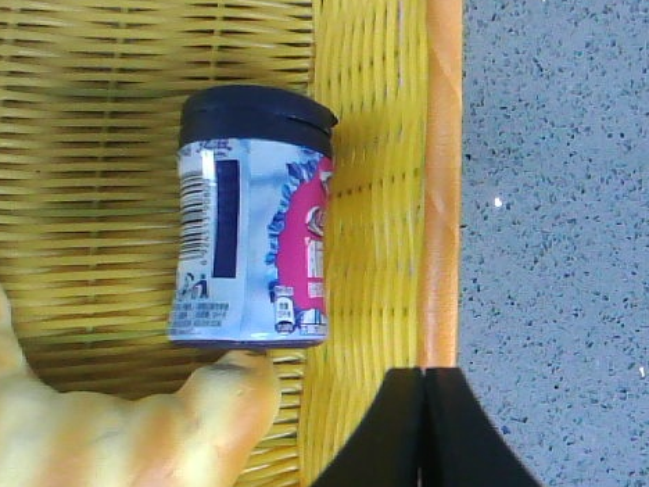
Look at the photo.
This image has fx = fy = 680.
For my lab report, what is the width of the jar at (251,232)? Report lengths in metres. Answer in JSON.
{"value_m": 0.043}
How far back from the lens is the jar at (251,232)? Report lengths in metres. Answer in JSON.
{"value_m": 0.204}
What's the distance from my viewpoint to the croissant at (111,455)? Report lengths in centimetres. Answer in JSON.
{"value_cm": 19.6}
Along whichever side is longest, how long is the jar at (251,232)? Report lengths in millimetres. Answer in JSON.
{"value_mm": 79}
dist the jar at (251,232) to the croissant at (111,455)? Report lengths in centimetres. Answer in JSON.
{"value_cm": 7.5}
